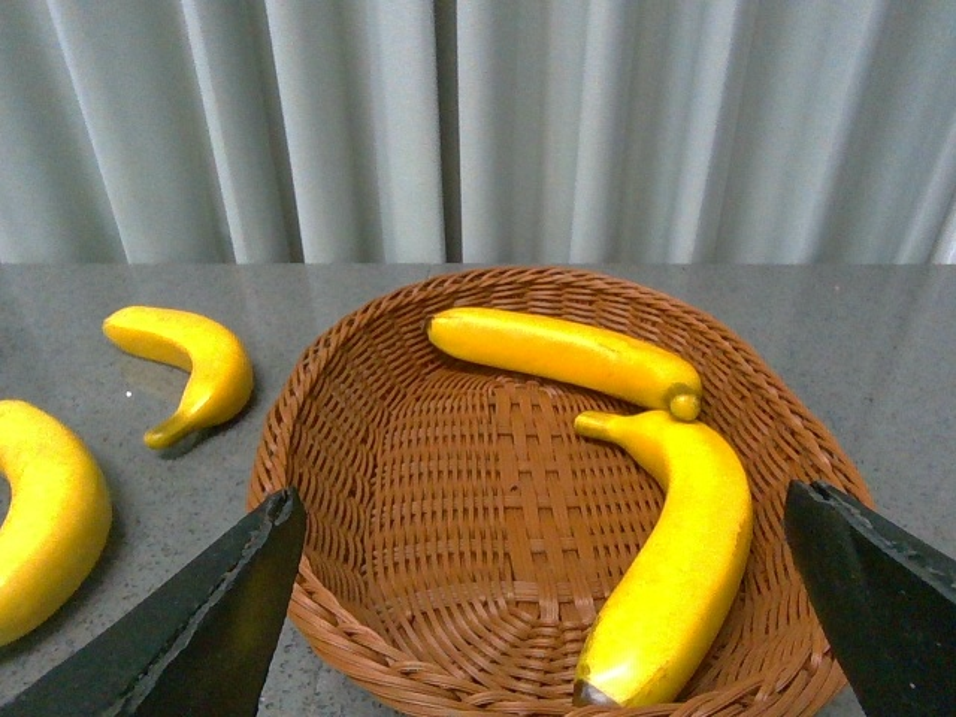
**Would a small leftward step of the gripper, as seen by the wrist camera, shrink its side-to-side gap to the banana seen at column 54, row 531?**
Yes.

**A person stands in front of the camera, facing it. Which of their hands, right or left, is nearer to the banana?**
Right.

